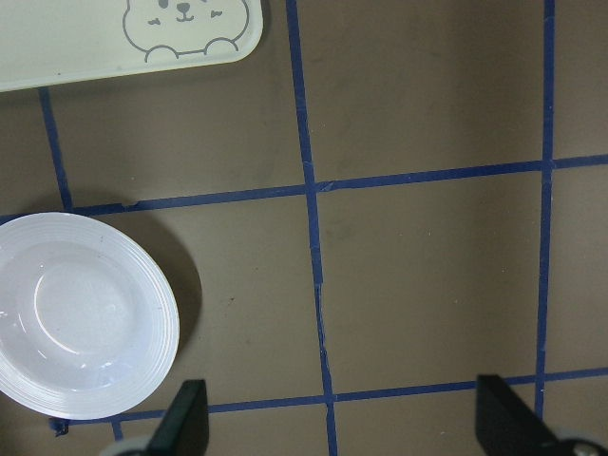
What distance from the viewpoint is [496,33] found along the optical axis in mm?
414

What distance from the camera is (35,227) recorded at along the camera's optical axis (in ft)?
1.380

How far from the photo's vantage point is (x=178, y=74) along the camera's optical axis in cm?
41.9

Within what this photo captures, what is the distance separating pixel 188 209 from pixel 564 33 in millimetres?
403

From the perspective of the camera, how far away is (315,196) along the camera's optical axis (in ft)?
1.470

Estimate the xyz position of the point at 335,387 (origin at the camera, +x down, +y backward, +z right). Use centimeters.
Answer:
(18.4, -49.8, 3.0)

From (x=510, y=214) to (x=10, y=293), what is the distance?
52.2 centimetres

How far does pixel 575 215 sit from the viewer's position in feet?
1.495

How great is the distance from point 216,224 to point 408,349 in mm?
251

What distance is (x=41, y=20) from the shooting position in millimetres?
405

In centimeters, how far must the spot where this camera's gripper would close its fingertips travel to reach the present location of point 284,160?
30.9

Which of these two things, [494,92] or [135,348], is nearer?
[494,92]

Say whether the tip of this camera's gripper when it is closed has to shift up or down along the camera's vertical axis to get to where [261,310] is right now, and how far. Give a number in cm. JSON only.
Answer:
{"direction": "down", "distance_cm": 3.2}

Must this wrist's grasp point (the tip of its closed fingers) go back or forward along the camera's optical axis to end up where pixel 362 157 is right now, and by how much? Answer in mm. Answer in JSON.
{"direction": "forward", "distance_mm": 280}

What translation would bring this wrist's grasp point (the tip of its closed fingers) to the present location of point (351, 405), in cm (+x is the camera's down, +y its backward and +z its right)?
(14.7, -34.4, 3.7)

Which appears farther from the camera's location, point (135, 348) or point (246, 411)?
point (246, 411)

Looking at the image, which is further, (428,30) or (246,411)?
(246,411)

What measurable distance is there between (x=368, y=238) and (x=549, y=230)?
19.0 centimetres

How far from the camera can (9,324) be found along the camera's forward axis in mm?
457

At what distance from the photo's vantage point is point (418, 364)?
492mm

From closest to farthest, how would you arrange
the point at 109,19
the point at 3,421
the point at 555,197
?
1. the point at 109,19
2. the point at 555,197
3. the point at 3,421

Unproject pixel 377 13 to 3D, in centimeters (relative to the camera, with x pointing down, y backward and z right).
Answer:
(-19.7, -40.9, 6.3)

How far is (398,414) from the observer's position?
507 mm

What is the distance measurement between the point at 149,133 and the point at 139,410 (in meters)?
0.314

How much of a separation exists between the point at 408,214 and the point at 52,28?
0.385m

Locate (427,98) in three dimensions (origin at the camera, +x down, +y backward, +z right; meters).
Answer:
(-0.123, -0.427, 0.115)

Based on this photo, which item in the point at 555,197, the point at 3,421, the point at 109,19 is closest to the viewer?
the point at 109,19
